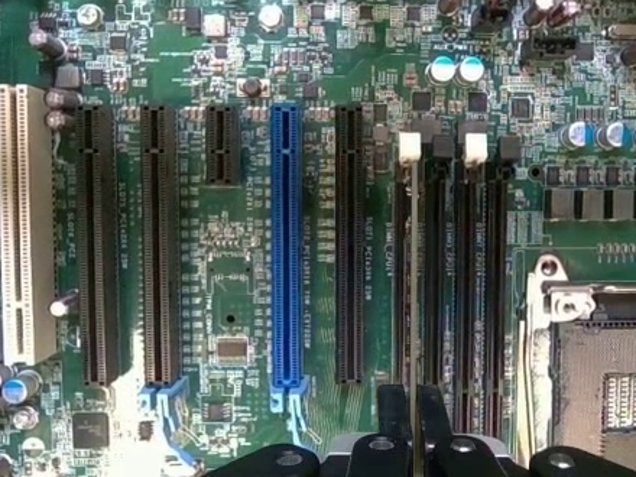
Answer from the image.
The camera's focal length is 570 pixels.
Point to the open CPU socket. Write N/A for anything that's not in the picture.
Answer:
(628, 382)
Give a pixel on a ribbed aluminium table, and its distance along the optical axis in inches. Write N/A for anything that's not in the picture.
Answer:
N/A
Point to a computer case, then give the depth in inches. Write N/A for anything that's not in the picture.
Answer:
N/A
Looking at this photo, what's the depth of the white latch located at (471, 145)? Write N/A for anything that's not in the picture.
Answer:
6.6 inches.
